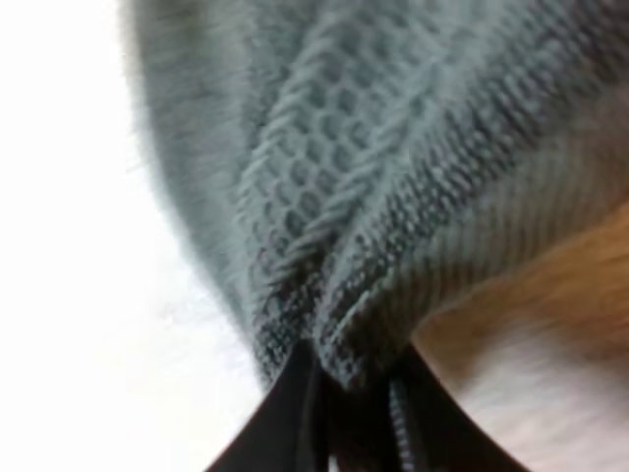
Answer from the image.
Camera-to-pixel 142,53 range? Answer in millimeters.
230
Does pixel 111,104 or pixel 236,87 sit farther from the camera?
pixel 111,104
What's the camera depth reading for pixel 47,423? Answer in millimeters.
317
Is pixel 175,141 farther from the camera than pixel 600,213? Write 1 for yes and 0 for no.
1
Is pixel 111,58 nearer than 100 mm to the camera or not? Write 1 for yes and 0 for no.
0
Using depth, how far is pixel 111,104 from pixel 175,141? Answer in millimeters.
40
